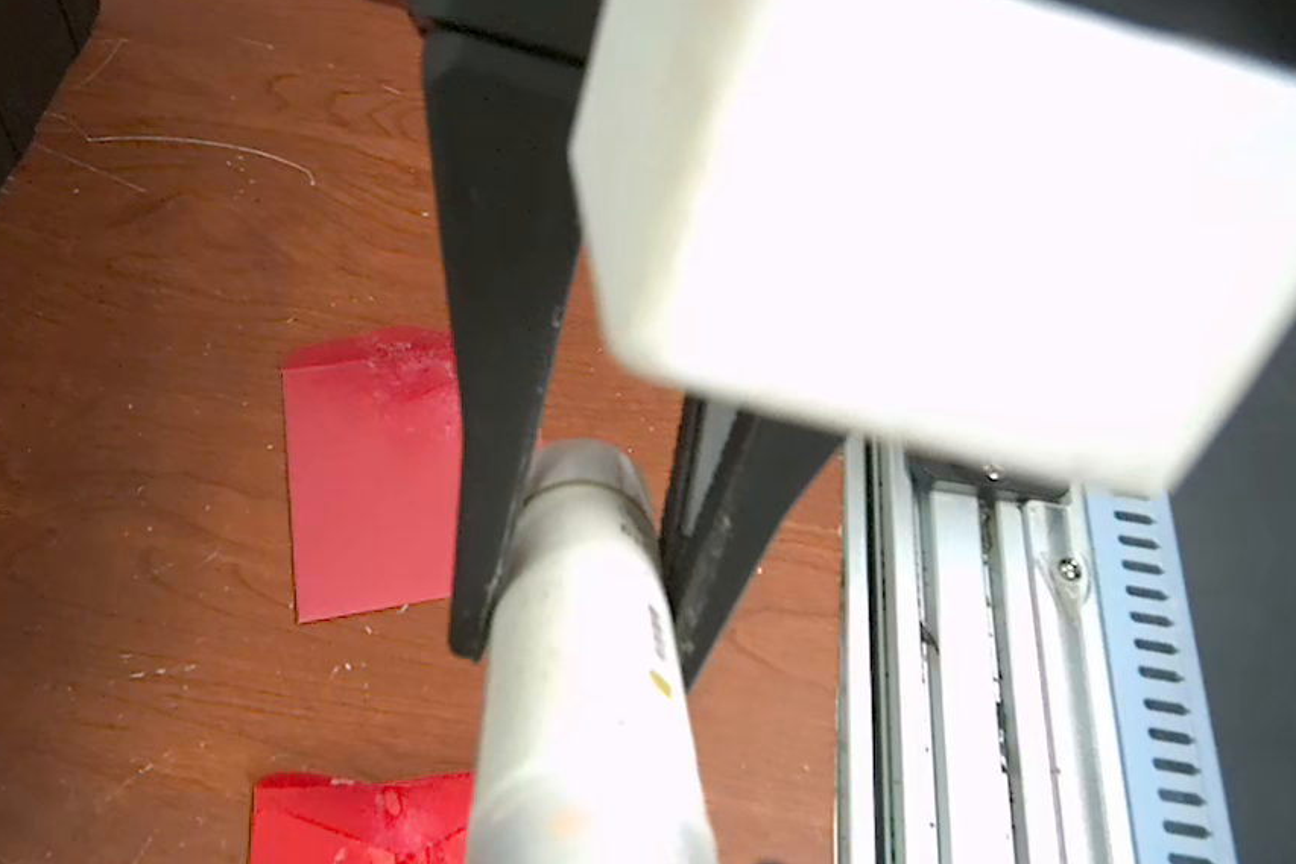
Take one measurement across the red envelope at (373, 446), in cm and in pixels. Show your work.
True span ≈ 11.7 cm
Opposite edges: (367, 335), (383, 608)
Apparent span = √((383 − 367)² + (608 − 335)²) = 273 px
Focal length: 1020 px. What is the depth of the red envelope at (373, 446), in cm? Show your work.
Distance from the camera = focal length × true span ÷ apparent span = 1020 × 11.7 ÷ 273 = 43.7 cm
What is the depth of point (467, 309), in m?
0.136
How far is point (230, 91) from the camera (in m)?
0.539
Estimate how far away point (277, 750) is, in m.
0.385
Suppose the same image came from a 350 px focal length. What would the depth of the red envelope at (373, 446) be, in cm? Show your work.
Distance from the camera = focal length × true span ÷ apparent span = 350 × 11.7 ÷ 273 = 15.0 cm
